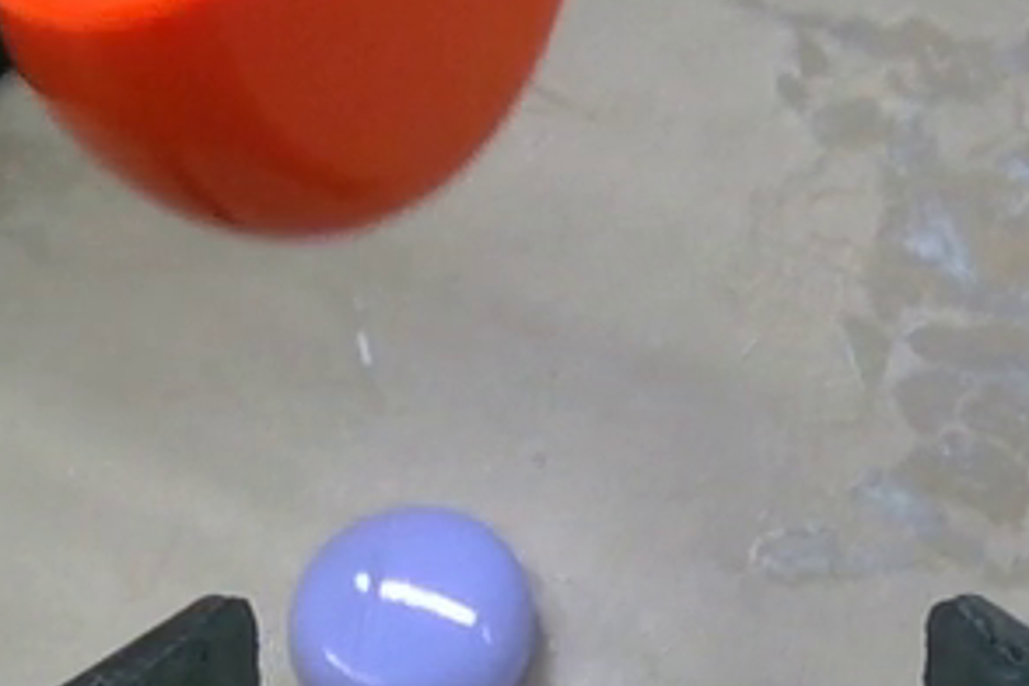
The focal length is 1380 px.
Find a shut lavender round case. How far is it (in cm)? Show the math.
Pixel: (411, 624)
Opposite edges: (288, 628), (537, 628)
Apparent span = 537 - 288 = 249 px
Physical span ~ 4.9 cm
Distance = focal length * physical span / apparent span = 1380 * 4.9 / 249 = 27.2 cm
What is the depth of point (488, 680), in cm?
26.6
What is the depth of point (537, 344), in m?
0.324
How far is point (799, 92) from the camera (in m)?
0.357
